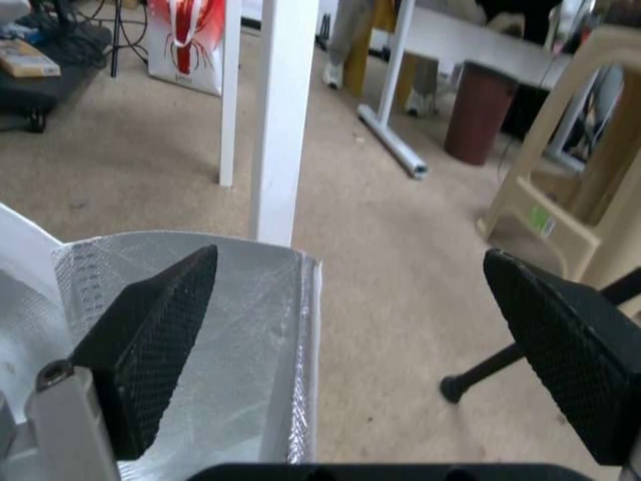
- distance from camera to the surface at x=195, y=110: 107.6 cm.
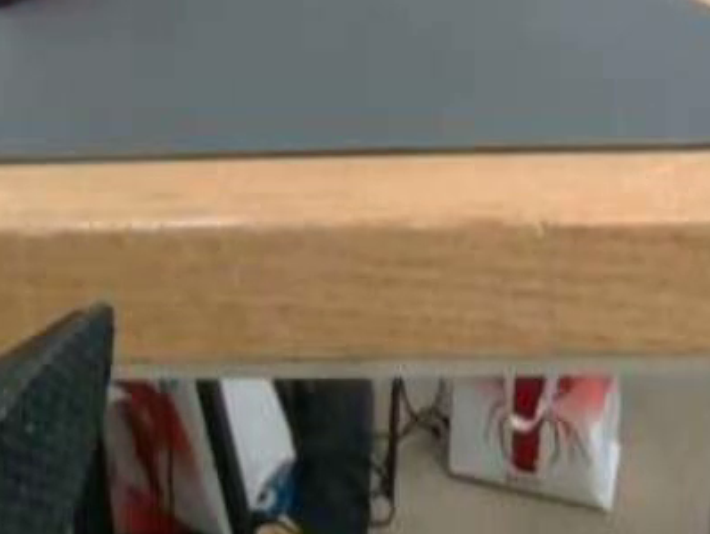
- distance from camera to the surface at x=578, y=420: 137.3 cm.
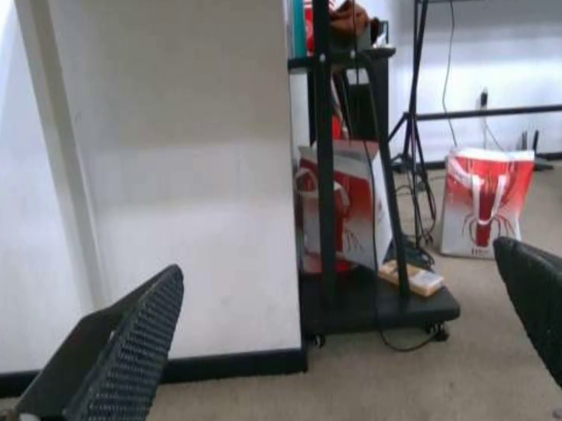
- distance from camera to the surface at x=518, y=88: 267.4 cm.
